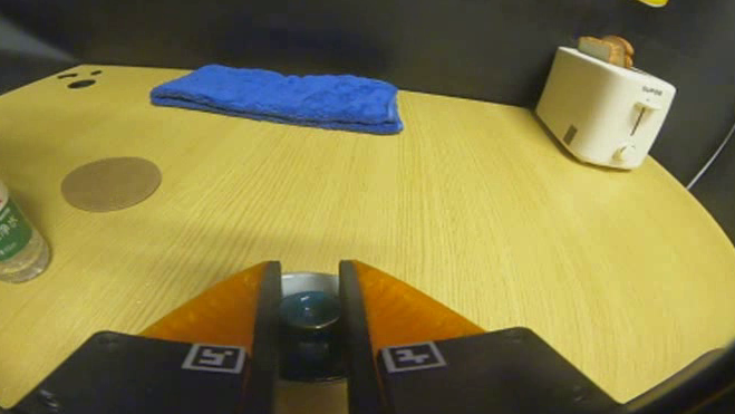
> what is distance of the white toaster located at (605,105) to the camera
I need it in centimeters. Answer in a sentence.
The image puts the white toaster located at (605,105) at a depth of 38.0 centimeters.
> What's the depth of the surface at (135,199) in this frame? I need it in centimeters. Answer in a sentence.
The distance from the camera to the surface at (135,199) comes out to 27.0 centimeters.
> distance camera the teacup lid located at (309,310)
I need it in centimeters. Answer in a sentence.
The distance from the camera to the teacup lid located at (309,310) comes out to 12.1 centimeters.
> Give me the range from the camera to the surface at (76,193). I need it in centimeters. Answer in a sentence.
The surface at (76,193) has a depth from the camera of 25.4 centimeters.
